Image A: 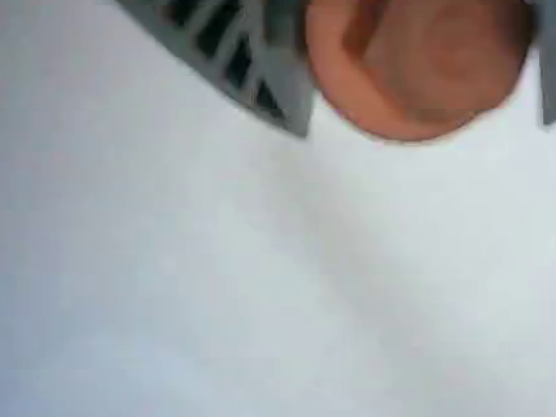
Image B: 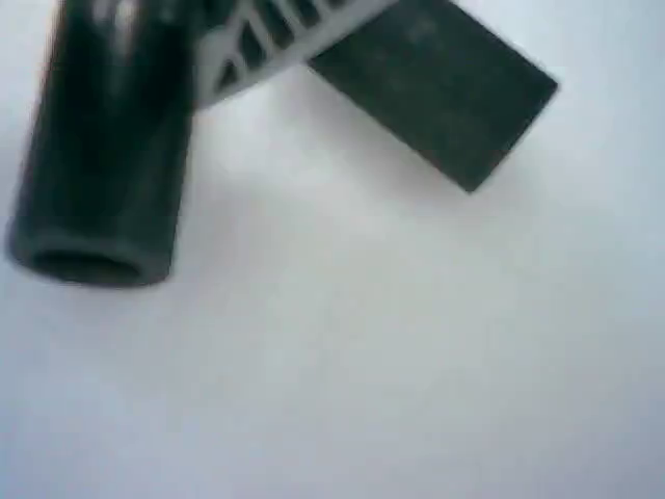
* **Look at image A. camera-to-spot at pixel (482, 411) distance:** 7.9 inches.
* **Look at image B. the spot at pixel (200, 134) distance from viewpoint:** 5.8 inches.
